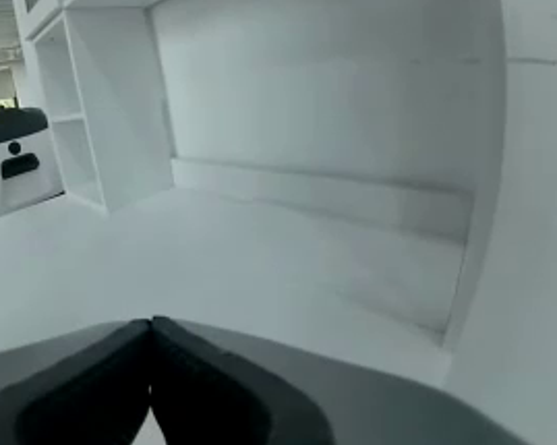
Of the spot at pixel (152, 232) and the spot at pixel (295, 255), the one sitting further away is the spot at pixel (152, 232).
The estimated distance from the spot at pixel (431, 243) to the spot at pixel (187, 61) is 61.0 cm.
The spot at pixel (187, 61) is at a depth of 65.0 cm.
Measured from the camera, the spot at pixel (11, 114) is 84.7 cm away.
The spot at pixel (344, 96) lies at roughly 51.7 cm from the camera.
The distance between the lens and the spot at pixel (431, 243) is 49.7 cm.
